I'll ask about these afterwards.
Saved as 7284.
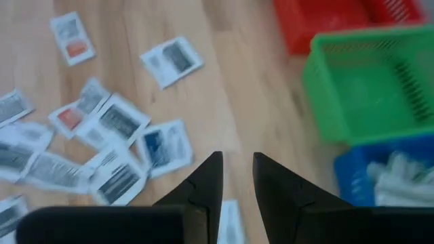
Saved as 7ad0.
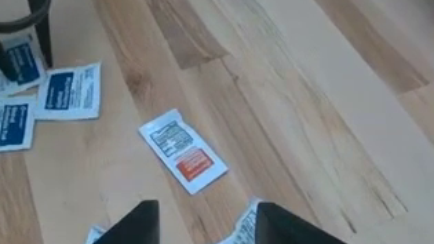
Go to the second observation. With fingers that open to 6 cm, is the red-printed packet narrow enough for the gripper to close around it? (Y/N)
Y
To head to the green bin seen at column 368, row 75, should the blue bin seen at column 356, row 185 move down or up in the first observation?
up
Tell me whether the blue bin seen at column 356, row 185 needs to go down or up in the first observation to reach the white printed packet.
up
